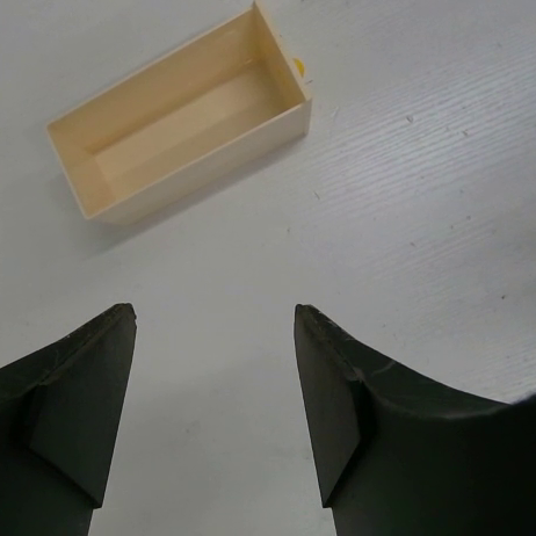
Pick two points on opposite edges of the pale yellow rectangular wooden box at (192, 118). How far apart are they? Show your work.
Actual size ≈ 16.6 cm
Edges: (72, 189), (292, 61)
Size in pixels = √((292 − 72)² + (189 − 61)²) = 255 px
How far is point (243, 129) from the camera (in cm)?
35.8
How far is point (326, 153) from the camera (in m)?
0.35
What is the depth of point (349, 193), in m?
0.35
